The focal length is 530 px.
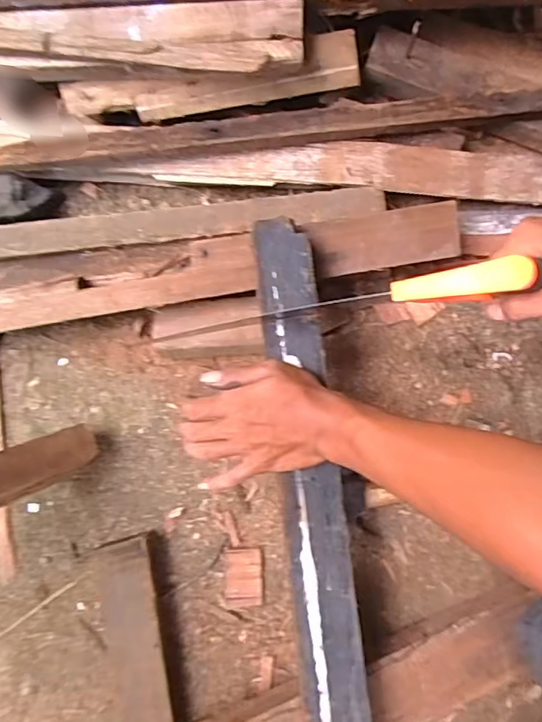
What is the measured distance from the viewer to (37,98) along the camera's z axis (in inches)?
25.92

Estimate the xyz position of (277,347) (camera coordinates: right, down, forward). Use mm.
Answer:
(8, -15, 504)

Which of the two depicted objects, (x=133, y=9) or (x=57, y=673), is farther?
(x=57, y=673)

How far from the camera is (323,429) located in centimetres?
44.6

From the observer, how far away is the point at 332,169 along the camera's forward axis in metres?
0.59

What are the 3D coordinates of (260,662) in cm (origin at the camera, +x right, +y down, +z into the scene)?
(-0.9, 30.4, 58.3)

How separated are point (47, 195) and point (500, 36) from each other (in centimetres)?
59.6

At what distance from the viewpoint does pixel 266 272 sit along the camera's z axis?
1.663ft

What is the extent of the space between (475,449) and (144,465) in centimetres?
39.5

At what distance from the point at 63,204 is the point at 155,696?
0.54 metres

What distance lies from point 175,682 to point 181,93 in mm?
634

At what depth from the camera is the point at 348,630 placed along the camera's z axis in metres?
0.49

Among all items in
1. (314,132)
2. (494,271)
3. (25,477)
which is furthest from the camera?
(314,132)

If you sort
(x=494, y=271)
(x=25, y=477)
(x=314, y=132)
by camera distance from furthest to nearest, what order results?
1. (x=314, y=132)
2. (x=25, y=477)
3. (x=494, y=271)

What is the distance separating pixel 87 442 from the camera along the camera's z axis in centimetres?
57.6

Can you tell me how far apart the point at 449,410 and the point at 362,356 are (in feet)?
0.38

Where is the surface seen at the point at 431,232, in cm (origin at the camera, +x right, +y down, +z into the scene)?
(17.4, -14.1, 54.6)

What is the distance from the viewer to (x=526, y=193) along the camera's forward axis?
59.4 centimetres

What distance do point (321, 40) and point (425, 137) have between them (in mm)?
163

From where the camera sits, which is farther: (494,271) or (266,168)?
(266,168)

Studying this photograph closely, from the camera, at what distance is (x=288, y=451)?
0.47 metres

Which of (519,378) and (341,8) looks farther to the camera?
(519,378)

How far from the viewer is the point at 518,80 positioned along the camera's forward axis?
0.58 meters
